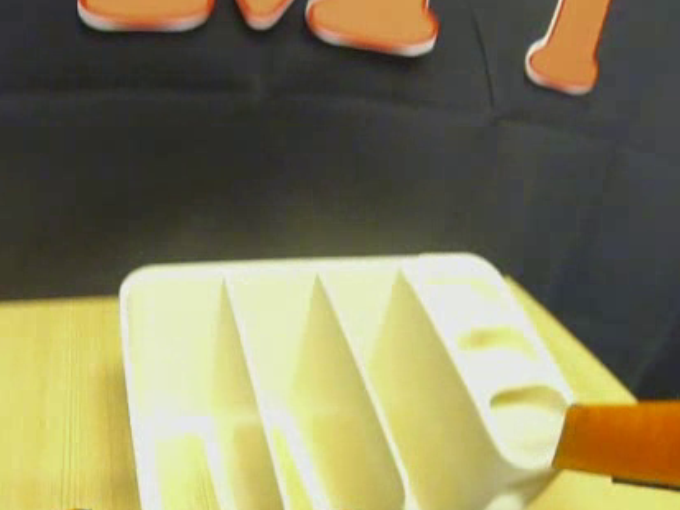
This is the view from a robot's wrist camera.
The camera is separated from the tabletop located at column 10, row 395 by 45 centimeters.
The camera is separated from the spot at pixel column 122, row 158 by 51 centimeters.
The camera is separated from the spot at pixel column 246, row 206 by 60 centimeters.
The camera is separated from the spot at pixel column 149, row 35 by 43 centimeters.
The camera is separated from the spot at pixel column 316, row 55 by 51 centimeters.
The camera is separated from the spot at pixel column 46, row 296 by 58 centimeters.
